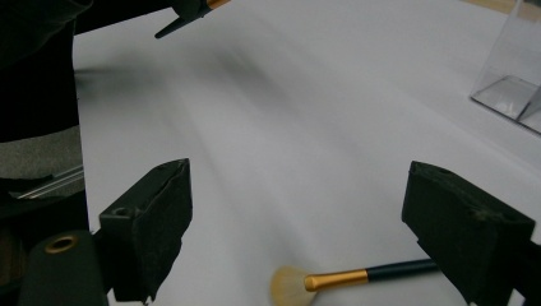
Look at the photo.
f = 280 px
Question: how far away is the surface at column 269, row 214 from the camera in this shot
Answer in centimetres.
Answer: 19.5 cm

Question: Estimate the real-world distance between the surface at column 355, row 75 and the surface at column 28, row 165. Answer in centimetres.
Answer: 154.9 cm

Question: Compared with the surface at column 521, row 142, is the surface at column 440, row 200 closer to the camera?
Answer: yes

Question: Which is farther away in this picture, the surface at column 355, row 75 or the surface at column 28, row 165?
Answer: the surface at column 28, row 165

Question: In this picture, how far from the camera is the surface at column 447, row 249 in centimetres?
Answer: 7.7 cm

Question: I need to know: is the surface at column 297, row 105 over 10 cm from the camera?
Answer: yes

